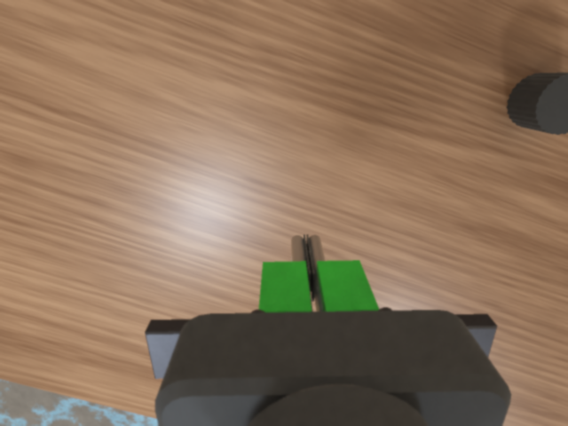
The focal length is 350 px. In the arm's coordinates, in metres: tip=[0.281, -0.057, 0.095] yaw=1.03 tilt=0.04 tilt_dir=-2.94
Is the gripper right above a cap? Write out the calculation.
Cap: at (540, 103)
Going straight down, the gripper lands at: (300, 192)
Gap right in the image ~ 0.121 m
Gap up in the image ~ 0.056 m
Image right, in the arm's axes = (cos(yaw), sin(yaw)) = (cos(1.03), sin(1.03)) = (0.515, 0.857)
Image up, in the arm's axes = (-sin(yaw), cos(yaw)) = (-0.857, 0.515)
Move = gap right * image right + gap up * image up = 0.121 * (0.515, 0.857) + 0.056 * (-0.857, 0.515) = (0.014, 0.133) m
Target = tip + move = (0.281, -0.057) + (0.014, 0.133) = (0.295, 0.076) m
Distance to move = sqrt(0.014**2 + 0.133**2) = 0.134 m
Lined up (within 0.02 m)? 0.134 >= 0.02, so no
